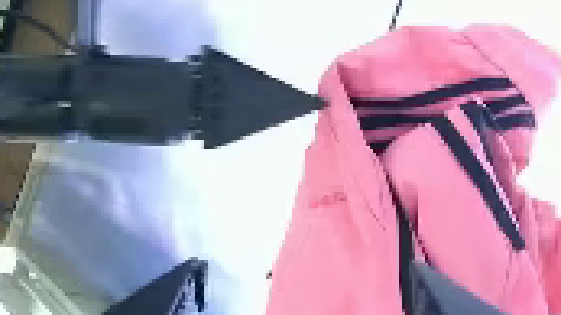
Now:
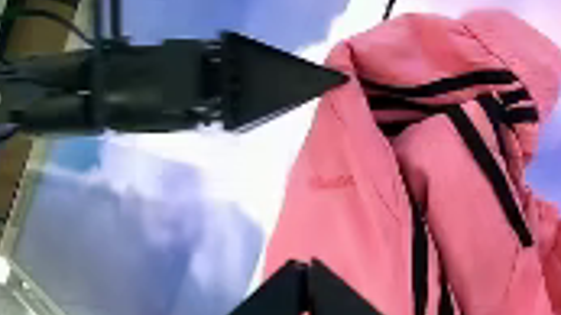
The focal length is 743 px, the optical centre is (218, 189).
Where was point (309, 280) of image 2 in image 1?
on the gripper
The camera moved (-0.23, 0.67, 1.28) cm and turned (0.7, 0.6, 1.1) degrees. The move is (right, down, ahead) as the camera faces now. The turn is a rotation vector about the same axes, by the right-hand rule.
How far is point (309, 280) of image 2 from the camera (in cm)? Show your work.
Match in image 1: it moves with the camera, so can't triangulate
Depth by eye ≈ 15.3 cm
